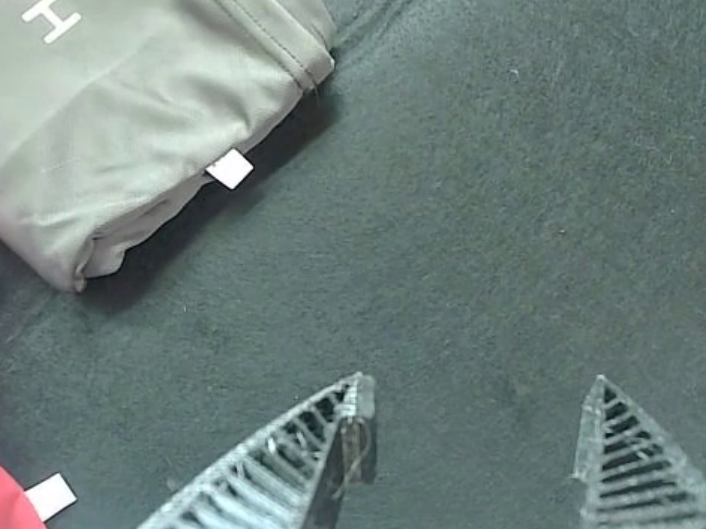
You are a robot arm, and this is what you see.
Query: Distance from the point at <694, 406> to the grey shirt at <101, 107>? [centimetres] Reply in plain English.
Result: Between the grey shirt at <101, 107> and the point at <694, 406>, the distance is 29.6 cm.
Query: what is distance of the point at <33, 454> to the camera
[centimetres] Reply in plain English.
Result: The distance from the camera to the point at <33, 454> is 30.7 cm.
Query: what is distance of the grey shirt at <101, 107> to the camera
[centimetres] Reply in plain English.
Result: From the lens, the grey shirt at <101, 107> is about 30.5 cm away.
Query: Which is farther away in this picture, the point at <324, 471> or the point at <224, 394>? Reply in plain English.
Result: Depth comparison of the point at <324, 471> and the point at <224, 394>: the farther is the point at <224, 394>.
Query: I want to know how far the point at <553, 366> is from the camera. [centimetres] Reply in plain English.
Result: The point at <553, 366> appears at a camera distance of 30.4 cm.
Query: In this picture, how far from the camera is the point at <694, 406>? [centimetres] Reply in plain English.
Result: The point at <694, 406> appears at a camera distance of 29.8 cm.
